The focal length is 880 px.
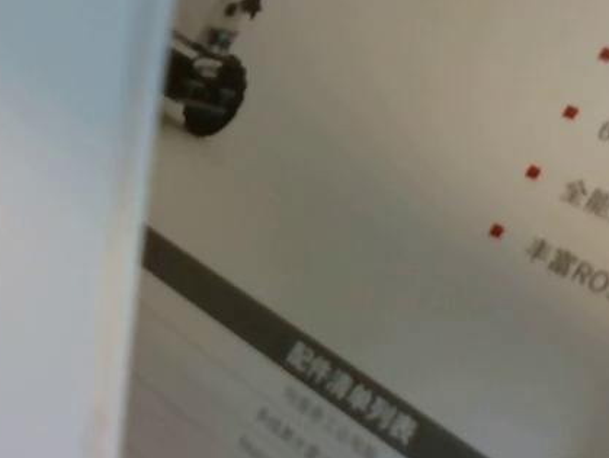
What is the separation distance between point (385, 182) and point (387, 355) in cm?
2.8

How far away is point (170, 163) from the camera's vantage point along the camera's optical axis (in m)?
0.160

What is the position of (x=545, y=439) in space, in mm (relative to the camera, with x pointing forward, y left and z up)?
(125, -34, -30)

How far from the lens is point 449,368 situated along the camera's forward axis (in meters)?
0.133

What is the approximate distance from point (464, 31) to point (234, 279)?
0.055 metres

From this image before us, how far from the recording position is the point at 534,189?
13.3 centimetres

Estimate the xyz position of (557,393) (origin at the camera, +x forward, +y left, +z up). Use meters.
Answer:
(0.126, -0.036, -0.023)

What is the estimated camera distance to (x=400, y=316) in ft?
0.452

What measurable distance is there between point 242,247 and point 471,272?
4.0cm

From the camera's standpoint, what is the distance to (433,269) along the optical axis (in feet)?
0.450

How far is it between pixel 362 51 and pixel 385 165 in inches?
0.79

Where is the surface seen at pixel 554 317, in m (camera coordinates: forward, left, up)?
(0.129, -0.036, -0.013)

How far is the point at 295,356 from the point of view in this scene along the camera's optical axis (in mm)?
144

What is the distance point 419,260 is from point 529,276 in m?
0.017

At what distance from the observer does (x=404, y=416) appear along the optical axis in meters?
0.135

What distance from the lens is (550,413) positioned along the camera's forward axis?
12.6 centimetres

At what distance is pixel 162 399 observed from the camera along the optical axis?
0.513 feet

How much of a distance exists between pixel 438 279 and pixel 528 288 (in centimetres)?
1.3
